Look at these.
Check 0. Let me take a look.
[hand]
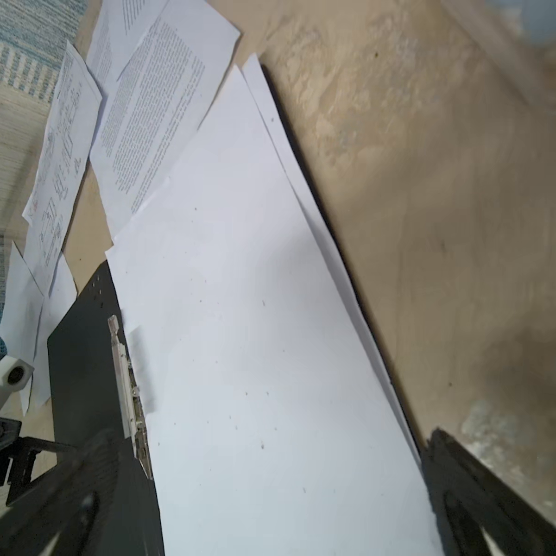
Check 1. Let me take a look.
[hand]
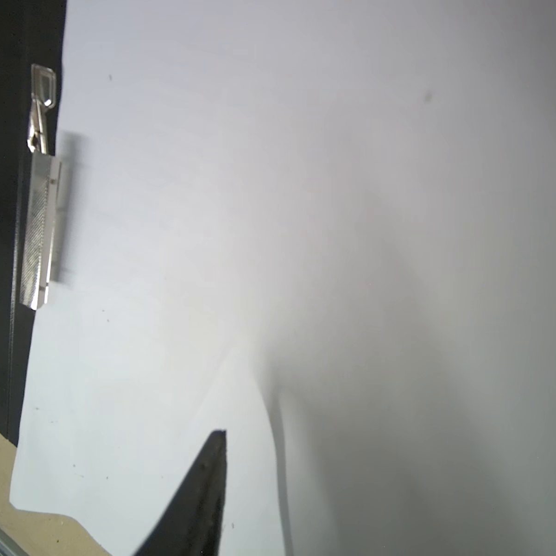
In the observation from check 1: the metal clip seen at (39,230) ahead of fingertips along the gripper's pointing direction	82 millimeters
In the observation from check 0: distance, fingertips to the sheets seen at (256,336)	96 millimeters
